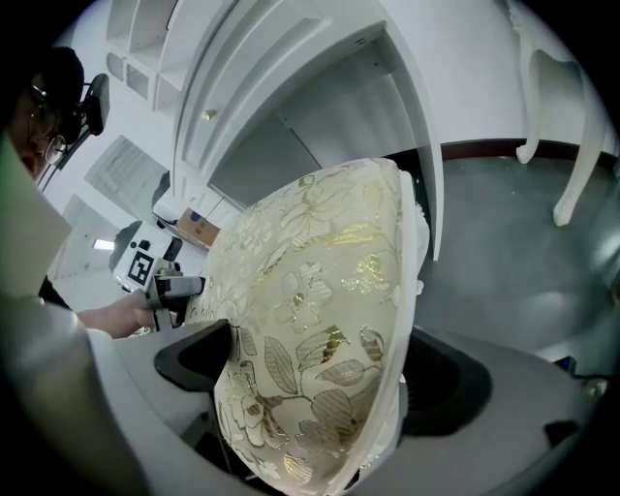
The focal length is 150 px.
Roughly how far is the surface at (250, 161) from the surface at (338, 336) in the actual scene, in inches? Round it. -> Around 29 inches.
Give me the direct distance from the surface at (358, 148) to the surface at (223, 165). Measure in inches. Round it. -> Around 29 inches.
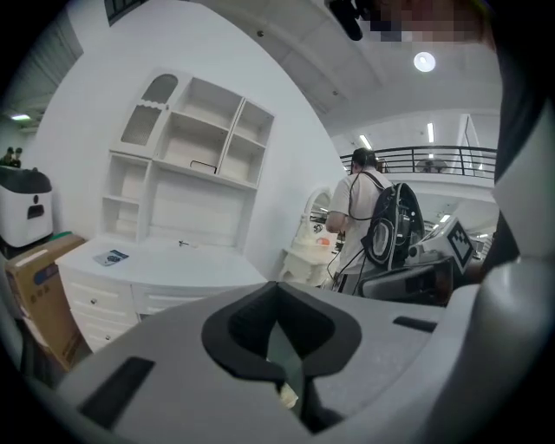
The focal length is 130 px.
Roughly how far is the surface at (261, 226) from the dressing table at (165, 269) in the actual scene, in inches? Round it. -> Around 33 inches.
Give me the direct distance from the surface at (260, 170) to the surface at (278, 156). Measure in inches. Round it. -> Around 17 inches.
